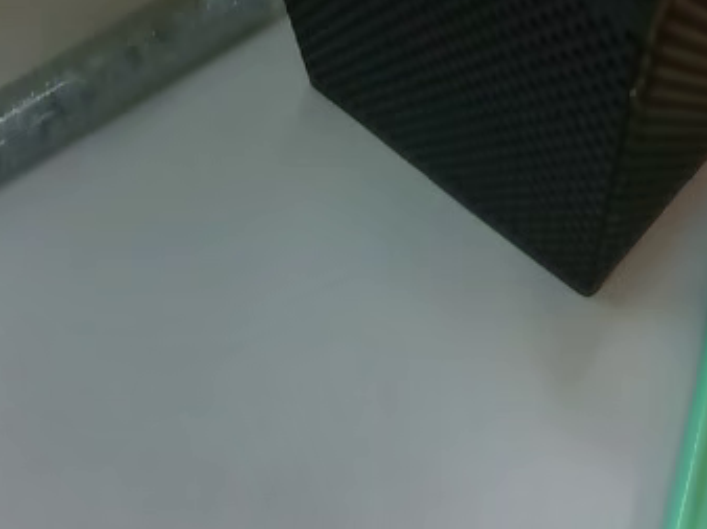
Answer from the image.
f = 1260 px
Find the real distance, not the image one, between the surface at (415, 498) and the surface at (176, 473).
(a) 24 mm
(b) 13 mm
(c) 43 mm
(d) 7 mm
c
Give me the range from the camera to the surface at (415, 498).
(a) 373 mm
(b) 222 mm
b
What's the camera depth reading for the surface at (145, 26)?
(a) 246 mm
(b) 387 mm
a
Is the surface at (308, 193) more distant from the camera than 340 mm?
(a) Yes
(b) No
b
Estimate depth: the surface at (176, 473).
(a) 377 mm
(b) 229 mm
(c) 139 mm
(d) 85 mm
b
